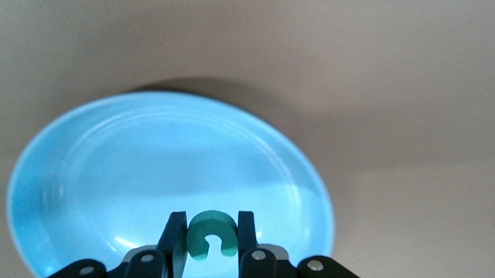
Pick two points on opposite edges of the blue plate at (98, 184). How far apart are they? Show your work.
Actual size ≈ 17.5 cm
Edge pixels: (8, 190), (316, 172)
Size in pixels = √((316 - 8)² + (190 - 172)²) = 309 px
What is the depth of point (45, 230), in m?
0.216
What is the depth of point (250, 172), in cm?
20.5
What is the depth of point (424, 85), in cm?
18.7
